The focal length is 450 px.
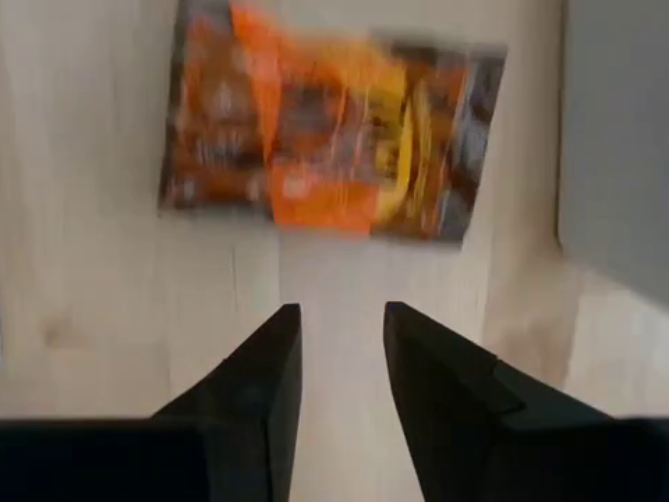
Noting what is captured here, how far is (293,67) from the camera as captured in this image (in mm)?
158

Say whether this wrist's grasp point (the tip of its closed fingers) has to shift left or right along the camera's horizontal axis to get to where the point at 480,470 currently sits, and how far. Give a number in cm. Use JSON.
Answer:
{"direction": "right", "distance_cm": 1.9}

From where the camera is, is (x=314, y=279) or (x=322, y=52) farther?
(x=314, y=279)

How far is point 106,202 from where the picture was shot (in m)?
0.16

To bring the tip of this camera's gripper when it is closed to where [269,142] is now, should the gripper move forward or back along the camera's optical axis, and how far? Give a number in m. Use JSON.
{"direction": "forward", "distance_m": 0.050}

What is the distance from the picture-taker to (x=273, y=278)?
0.602ft

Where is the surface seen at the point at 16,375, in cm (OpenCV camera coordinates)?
(-12.7, 5.0, 16.9)

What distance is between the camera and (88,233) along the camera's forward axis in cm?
16.2

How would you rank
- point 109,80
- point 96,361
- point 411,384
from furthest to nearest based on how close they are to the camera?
point 96,361
point 109,80
point 411,384

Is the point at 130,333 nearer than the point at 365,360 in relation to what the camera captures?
Yes

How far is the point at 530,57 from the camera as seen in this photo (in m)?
0.18

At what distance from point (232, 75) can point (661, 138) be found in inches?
5.47

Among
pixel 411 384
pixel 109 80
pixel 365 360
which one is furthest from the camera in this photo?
pixel 365 360

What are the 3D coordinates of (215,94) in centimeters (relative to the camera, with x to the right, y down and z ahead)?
(-4.2, -5.5, 15.4)

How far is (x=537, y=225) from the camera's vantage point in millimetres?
205

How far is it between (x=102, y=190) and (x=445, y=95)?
5.32 inches

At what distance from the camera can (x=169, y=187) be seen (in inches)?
6.43

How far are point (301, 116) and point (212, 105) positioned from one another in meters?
0.03

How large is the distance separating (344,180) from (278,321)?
0.09 m

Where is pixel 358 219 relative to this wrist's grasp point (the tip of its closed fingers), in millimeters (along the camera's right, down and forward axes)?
(8, -30, 66)

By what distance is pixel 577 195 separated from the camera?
0.19m

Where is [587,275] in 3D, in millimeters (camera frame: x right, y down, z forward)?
(115, 11, 217)

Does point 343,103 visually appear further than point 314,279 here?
No

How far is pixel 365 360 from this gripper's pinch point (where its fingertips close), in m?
0.10

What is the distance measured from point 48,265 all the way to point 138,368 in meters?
0.05

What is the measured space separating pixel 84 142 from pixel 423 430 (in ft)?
0.48

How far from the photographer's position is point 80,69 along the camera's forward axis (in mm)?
149
